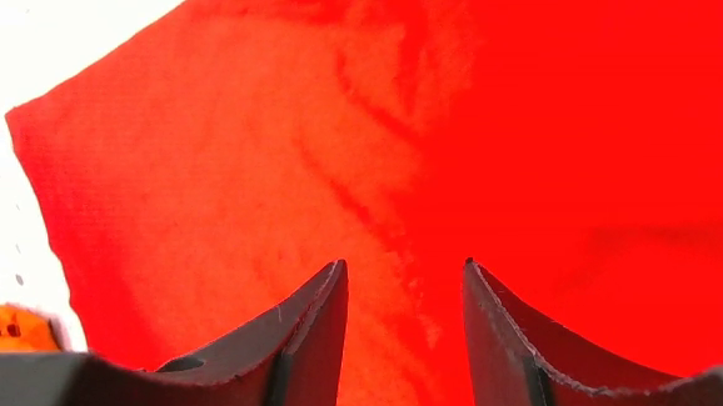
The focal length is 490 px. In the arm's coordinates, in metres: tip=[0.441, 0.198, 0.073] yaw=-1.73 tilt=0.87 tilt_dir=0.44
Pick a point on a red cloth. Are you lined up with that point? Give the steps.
Red cloth: pixel (552, 98)
Spot straight below the gripper: (479, 238)
Offset right in the image ≈ 0.027 m
Offset up in the image ≈ 0.054 m
Image right, in the arm's axes = (cos(yaw), sin(yaw)) = (cos(-1.73), sin(-1.73)) = (-0.159, -0.987)
Image up, in the arm's axes = (-sin(yaw), cos(yaw)) = (0.987, -0.159)
Move = offset right * image right + offset up * image up = 0.027 * (-0.159, -0.987) + 0.054 * (0.987, -0.159) = (0.049, -0.035) m
Target = tip + move = (0.441, 0.198) + (0.049, -0.035) = (0.490, 0.163) m
Distance to move = sqrt(0.049^2 + (-0.035)^2) = 0.060 m
Lined up (within 0.02 m)? 0.060 >= 0.02, so no
